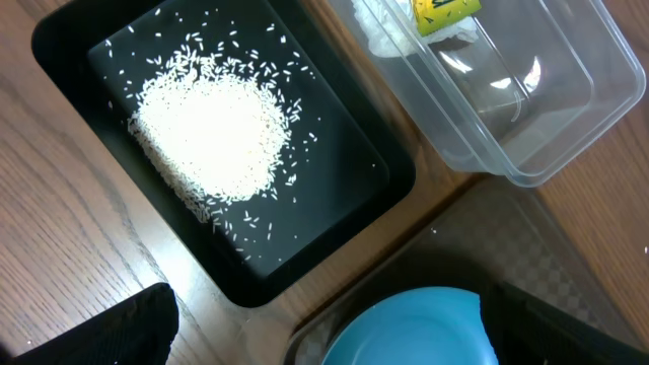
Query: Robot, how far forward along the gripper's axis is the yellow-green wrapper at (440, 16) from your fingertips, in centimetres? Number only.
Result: 23.8
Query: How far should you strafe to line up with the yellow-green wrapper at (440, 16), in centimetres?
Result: right: 9.5
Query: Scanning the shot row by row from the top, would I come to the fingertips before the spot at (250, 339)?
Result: yes
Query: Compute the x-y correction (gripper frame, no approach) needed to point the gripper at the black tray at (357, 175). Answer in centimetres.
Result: right: 2.8 and down: 5.8
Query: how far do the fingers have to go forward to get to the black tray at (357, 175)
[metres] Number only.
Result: 0.209
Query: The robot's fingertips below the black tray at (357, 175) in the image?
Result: yes
